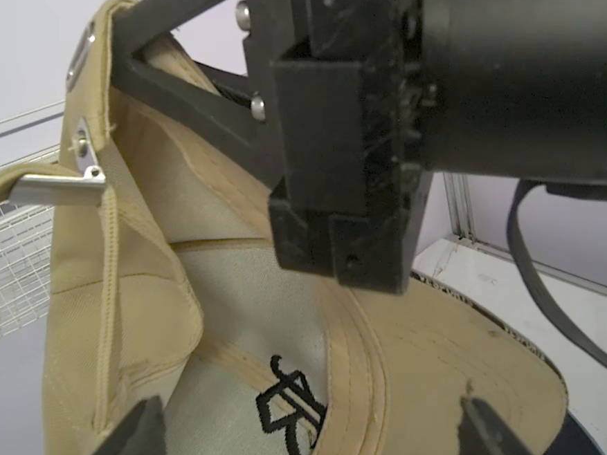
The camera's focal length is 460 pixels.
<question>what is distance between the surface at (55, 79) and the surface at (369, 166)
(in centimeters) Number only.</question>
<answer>50.7</answer>
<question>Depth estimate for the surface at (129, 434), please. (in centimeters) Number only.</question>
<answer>8.6</answer>
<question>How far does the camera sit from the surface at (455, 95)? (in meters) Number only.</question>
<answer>0.086</answer>
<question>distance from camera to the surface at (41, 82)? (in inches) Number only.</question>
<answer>18.7</answer>
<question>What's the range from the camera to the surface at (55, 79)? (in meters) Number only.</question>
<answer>0.481</answer>
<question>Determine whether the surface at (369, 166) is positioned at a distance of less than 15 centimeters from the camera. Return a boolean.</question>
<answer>True</answer>
